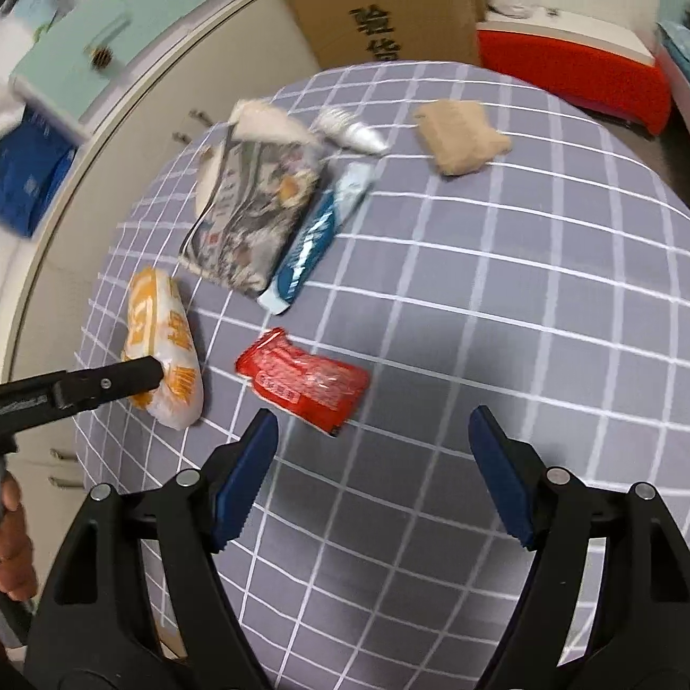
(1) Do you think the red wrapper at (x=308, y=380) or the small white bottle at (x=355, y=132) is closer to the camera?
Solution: The red wrapper.
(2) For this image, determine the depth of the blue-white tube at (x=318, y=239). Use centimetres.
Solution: 18 centimetres.
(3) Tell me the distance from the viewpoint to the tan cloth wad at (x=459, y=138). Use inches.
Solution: 7 inches.
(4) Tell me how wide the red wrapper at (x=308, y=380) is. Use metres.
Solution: 0.03 metres.
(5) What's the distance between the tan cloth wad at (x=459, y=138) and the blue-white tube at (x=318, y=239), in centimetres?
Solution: 11 centimetres.
